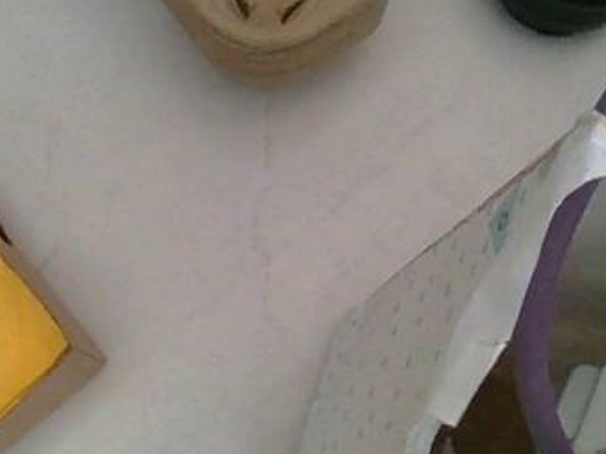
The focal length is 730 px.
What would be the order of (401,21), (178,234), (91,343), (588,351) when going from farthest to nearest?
(401,21)
(178,234)
(91,343)
(588,351)

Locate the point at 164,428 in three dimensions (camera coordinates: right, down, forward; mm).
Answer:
(-68, 99, 351)

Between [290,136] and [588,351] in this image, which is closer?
[588,351]

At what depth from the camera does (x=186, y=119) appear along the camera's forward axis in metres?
0.398

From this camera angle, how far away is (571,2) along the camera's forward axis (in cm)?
38.3

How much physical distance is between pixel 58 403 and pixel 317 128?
0.194 m

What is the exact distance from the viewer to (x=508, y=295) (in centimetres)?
11.3

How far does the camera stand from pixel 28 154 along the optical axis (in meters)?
0.388

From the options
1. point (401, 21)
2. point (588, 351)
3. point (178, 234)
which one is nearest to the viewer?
point (588, 351)

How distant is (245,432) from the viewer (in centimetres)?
35.3

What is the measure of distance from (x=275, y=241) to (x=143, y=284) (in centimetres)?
7.1

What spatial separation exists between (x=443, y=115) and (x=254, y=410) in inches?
7.44

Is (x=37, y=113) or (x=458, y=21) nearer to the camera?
(x=37, y=113)

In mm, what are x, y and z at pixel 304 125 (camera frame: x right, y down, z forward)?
(1, -55, 400)

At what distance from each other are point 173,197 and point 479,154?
0.547ft

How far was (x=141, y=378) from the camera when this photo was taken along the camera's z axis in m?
0.358

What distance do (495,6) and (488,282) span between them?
34.9 cm

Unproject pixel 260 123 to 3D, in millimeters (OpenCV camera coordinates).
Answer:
(-23, -56, 399)

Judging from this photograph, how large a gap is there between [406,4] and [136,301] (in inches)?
8.91

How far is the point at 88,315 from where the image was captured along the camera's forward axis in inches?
14.39

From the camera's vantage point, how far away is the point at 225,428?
35.3 cm

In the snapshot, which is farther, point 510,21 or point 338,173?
point 510,21

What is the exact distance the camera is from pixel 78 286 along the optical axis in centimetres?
37.0
